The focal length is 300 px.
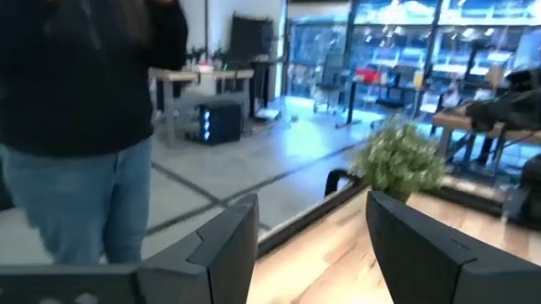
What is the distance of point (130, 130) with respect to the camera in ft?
2.977

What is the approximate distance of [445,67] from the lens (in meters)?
3.901

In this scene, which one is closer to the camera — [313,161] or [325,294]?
[325,294]

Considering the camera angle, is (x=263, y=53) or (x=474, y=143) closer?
(x=474, y=143)

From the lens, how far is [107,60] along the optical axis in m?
0.795

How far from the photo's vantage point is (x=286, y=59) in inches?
208.12

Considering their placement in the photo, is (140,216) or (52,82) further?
(140,216)

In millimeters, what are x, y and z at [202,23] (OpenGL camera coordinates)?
(-918, 1738, -4100)

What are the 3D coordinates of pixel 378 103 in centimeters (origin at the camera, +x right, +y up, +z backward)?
(161.8, 72.7, -442.1)

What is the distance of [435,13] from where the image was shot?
395.2 centimetres

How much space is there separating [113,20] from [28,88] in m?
0.258

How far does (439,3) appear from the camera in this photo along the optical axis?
3902 millimetres

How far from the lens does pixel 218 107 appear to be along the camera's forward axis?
3.479 meters

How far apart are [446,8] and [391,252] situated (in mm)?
4840

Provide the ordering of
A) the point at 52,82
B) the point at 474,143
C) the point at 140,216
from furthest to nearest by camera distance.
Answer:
the point at 474,143 > the point at 140,216 > the point at 52,82

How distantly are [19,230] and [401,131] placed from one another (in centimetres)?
223.8

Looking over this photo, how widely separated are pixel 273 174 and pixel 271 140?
42.45 inches

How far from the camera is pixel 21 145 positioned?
0.777m

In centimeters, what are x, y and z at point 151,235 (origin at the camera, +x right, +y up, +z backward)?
(-73.6, -52.0, -188.5)

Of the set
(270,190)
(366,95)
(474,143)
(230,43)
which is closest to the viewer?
(270,190)

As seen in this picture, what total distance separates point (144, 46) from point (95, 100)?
0.668ft

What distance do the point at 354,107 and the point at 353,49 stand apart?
92.2cm

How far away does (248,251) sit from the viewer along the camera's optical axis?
87 millimetres
